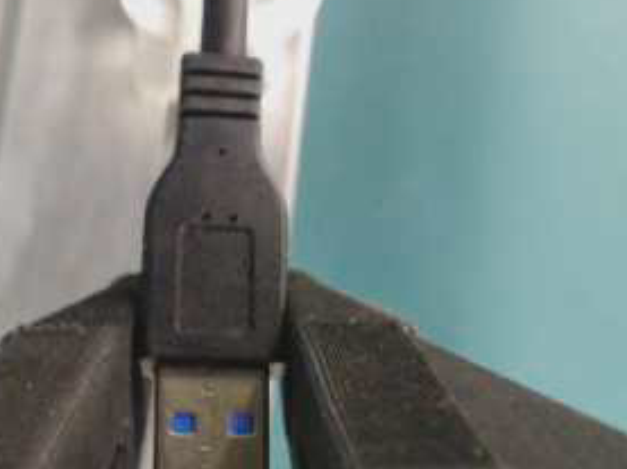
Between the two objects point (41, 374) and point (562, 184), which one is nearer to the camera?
point (41, 374)

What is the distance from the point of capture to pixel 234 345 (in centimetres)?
15.0

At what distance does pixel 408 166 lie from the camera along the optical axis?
0.746 feet

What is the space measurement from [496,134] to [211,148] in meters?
0.09

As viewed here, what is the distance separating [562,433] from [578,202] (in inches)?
5.33

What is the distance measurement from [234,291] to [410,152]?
0.08 meters

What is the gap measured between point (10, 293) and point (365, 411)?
10.7 centimetres

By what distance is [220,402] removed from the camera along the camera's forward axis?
0.499 feet

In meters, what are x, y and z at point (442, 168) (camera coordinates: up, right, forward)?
(0.010, 0.020, 0.228)

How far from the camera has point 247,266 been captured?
153 mm

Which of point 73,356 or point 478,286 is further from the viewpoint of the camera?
point 478,286

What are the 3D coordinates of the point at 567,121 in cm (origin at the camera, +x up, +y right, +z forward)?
(1.8, 4.0, 23.5)

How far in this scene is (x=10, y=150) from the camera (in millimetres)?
207

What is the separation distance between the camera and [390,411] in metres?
0.10

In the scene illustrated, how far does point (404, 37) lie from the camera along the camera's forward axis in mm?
234

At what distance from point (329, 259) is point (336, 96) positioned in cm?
2.7

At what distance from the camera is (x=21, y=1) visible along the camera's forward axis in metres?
0.21

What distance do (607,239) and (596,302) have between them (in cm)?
1.1

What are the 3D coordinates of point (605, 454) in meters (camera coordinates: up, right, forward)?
(-0.014, 0.019, 0.094)

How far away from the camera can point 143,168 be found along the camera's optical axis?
0.690 ft
